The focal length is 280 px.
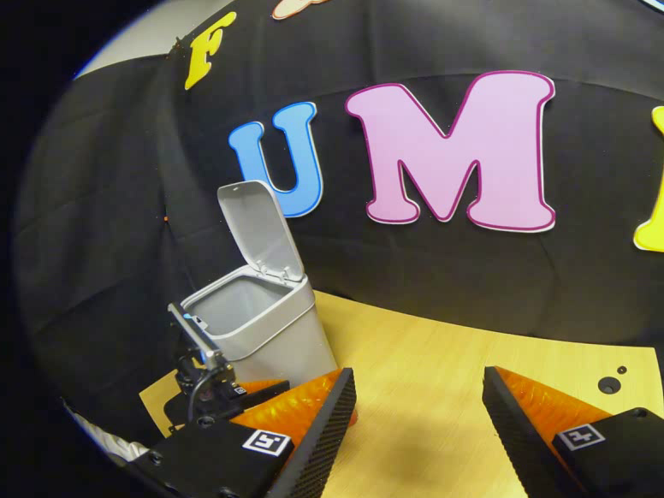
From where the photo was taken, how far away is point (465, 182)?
0.407m

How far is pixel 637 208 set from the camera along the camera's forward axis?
20.5 centimetres

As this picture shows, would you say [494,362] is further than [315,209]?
No

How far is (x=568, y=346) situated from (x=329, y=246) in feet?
2.211

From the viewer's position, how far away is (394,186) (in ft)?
1.670

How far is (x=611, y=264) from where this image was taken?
27.6 cm

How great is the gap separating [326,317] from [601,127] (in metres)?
0.842

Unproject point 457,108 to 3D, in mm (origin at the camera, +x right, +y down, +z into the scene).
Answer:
(180, -259, 348)

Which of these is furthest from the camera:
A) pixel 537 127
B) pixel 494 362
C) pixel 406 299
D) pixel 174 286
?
pixel 174 286

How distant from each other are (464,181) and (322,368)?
18.67 inches

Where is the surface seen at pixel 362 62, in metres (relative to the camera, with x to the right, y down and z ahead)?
(0.026, -0.407, 0.411)

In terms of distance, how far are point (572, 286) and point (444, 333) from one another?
0.338 meters

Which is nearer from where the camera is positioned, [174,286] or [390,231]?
[390,231]

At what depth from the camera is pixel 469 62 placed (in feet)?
0.959

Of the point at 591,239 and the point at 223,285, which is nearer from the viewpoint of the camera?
the point at 591,239

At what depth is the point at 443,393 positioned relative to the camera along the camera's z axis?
1.433 feet

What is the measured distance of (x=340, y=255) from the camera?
29.35 inches

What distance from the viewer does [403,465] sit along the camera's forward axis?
31.0 cm

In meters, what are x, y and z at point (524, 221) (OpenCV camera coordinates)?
(0.311, -0.056, 0.366)

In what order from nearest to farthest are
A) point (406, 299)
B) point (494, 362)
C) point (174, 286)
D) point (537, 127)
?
point (537, 127)
point (494, 362)
point (406, 299)
point (174, 286)

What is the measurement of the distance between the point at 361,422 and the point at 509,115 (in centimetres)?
66.1

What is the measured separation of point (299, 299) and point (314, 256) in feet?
1.305

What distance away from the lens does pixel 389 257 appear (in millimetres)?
628
